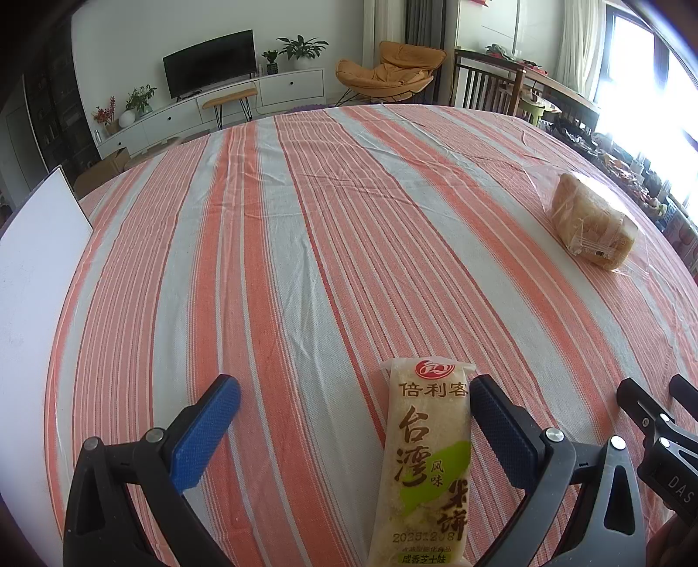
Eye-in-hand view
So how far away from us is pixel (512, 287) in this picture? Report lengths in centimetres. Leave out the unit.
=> 14.6
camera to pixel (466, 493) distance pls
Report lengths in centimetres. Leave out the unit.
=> 7.1
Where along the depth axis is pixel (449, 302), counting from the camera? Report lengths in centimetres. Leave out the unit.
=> 14.0
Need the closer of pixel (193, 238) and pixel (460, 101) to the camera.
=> pixel (193, 238)
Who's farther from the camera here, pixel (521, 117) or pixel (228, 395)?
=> pixel (521, 117)
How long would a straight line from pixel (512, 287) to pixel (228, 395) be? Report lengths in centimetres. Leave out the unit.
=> 16.5
